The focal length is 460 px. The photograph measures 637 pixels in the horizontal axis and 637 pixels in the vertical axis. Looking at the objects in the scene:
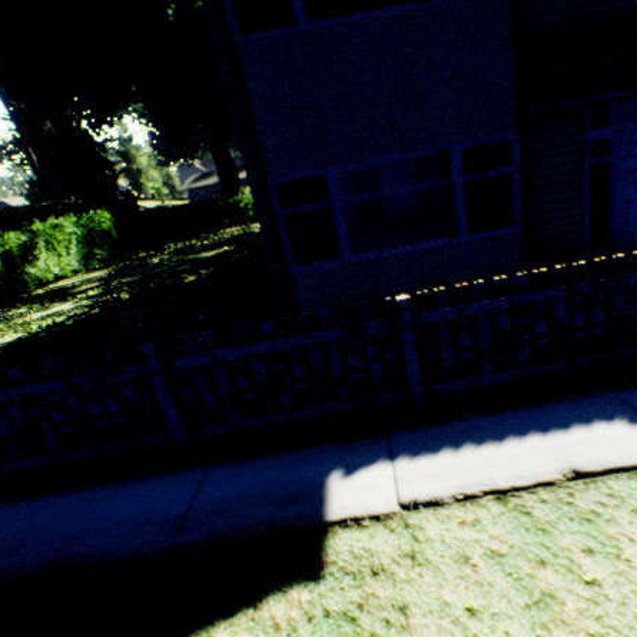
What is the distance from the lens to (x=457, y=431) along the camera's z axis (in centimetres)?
410

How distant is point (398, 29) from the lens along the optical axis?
6.96m

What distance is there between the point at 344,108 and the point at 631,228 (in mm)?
6262

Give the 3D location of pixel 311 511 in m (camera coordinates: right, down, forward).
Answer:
(-0.03, 1.53, 3.57)

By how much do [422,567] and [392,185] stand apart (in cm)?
1711

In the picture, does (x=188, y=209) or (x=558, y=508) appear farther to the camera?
(x=188, y=209)

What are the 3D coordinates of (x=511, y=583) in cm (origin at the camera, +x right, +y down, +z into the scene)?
(116, 158, 253)

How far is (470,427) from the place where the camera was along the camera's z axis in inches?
162

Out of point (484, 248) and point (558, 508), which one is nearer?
point (558, 508)

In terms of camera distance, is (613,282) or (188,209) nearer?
(613,282)

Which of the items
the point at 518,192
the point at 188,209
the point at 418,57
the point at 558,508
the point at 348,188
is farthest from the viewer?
the point at 188,209

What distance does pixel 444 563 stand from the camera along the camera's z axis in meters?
2.79

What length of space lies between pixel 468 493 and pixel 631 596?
1221mm

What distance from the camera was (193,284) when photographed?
14471mm

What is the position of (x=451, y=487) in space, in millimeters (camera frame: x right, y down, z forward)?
(1063, 1328, 3429)

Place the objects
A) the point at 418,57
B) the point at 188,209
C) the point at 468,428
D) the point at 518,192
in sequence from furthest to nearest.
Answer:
the point at 188,209 > the point at 518,192 > the point at 418,57 > the point at 468,428

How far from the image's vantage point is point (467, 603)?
8.17ft

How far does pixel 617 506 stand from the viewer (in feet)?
9.32

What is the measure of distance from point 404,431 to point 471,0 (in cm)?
645

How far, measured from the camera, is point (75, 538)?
3.99 meters

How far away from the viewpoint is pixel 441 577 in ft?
8.84

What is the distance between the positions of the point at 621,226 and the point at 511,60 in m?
4.17

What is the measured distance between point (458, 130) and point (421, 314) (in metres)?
4.37
